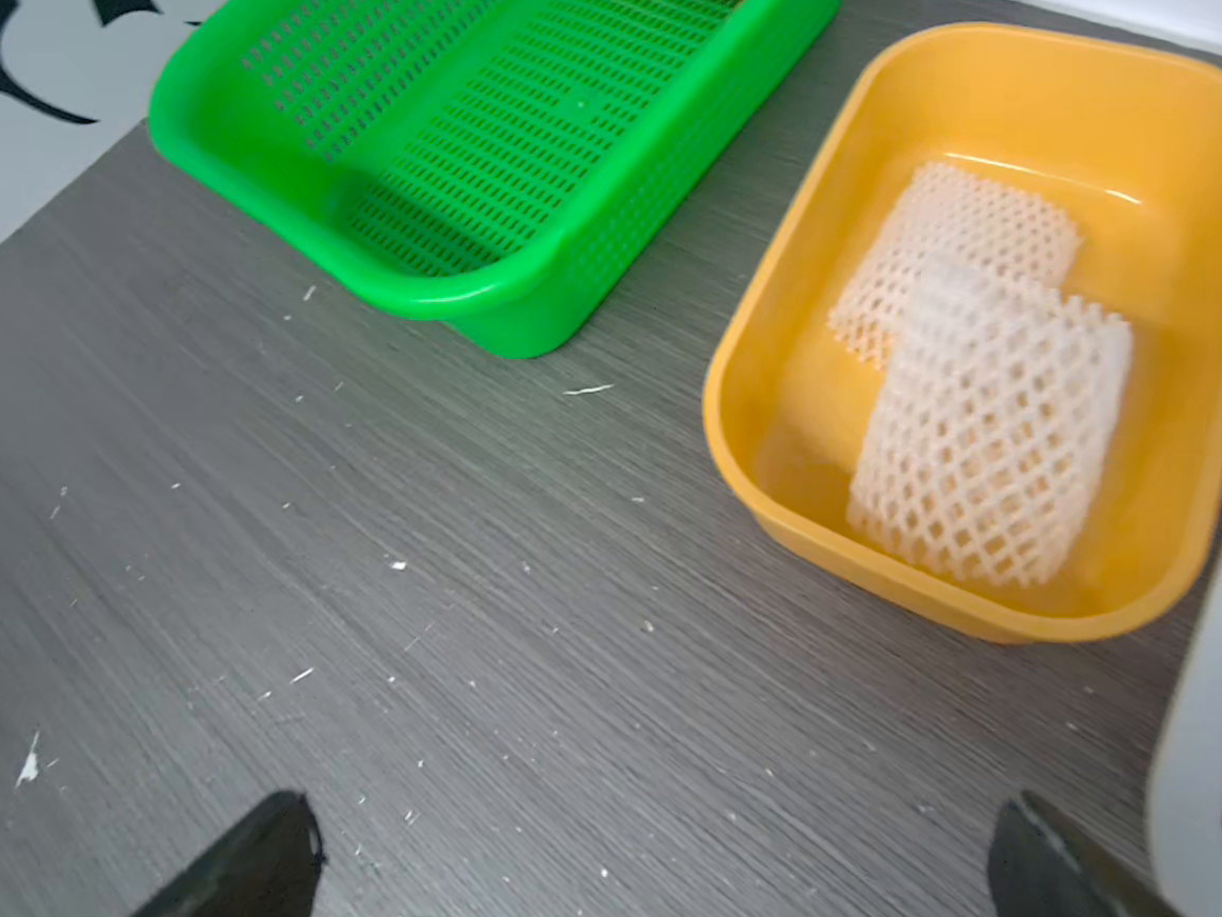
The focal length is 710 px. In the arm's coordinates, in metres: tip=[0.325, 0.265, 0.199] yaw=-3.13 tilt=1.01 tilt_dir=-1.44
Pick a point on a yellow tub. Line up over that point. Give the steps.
Yellow tub: at (796, 481)
Spot straight below the gripper: (761, 855)
Gap right in the picture ≈ 0.023 m
Gap up in the picture ≈ 0.130 m
Picture right, in the arm's axes = (cos(yaw), sin(yaw)) = (cos(-3.13), sin(-3.13)) = (-1.000, -0.012)
Picture up, in the arm's axes = (-sin(yaw), cos(yaw)) = (0.012, -1.000)
Move = gap right * picture right + gap up * picture up = 0.023 * (-1.000, -0.012) + 0.130 * (0.012, -1.000) = (-0.021, -0.130) m
Target = tip + move = (0.325, 0.265) + (-0.021, -0.130) = (0.304, 0.135) m
Length of the move = sqrt((-0.021)^2 + (-0.130)^2) = 0.132 m
Lined up already (within 0.02 m)? 0.132 >= 0.02, so no
